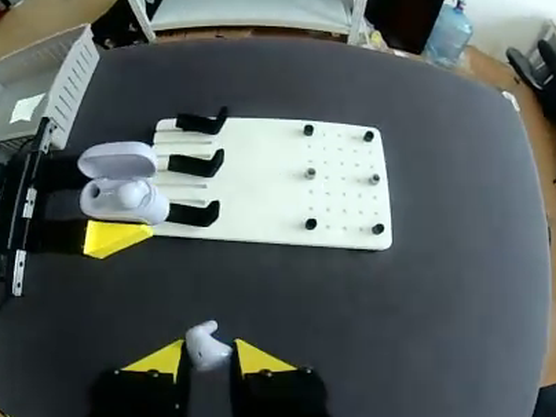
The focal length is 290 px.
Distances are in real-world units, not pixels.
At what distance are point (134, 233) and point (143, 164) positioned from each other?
40 millimetres

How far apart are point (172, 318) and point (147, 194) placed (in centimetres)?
20.0

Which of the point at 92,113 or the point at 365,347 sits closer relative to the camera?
the point at 365,347

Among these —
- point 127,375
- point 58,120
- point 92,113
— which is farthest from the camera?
point 92,113

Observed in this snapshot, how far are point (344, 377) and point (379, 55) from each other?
481 millimetres

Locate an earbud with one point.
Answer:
[204,344]

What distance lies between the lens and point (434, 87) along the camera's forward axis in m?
0.42

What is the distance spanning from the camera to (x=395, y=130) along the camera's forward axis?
381 millimetres

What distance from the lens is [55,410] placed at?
22.8 centimetres

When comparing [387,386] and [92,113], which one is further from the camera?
[92,113]

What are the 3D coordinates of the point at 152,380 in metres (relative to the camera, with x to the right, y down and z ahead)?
(-0.037, 0.053, 0.071)

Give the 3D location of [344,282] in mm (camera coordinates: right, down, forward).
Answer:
(76, 80, 312)

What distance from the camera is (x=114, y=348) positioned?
270 mm

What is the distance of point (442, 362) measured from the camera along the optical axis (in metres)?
0.29

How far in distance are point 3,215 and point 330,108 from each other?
38.7 centimetres

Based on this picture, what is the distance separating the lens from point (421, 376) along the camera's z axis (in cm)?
28.0

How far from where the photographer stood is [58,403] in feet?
0.76

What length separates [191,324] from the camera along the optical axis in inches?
11.35
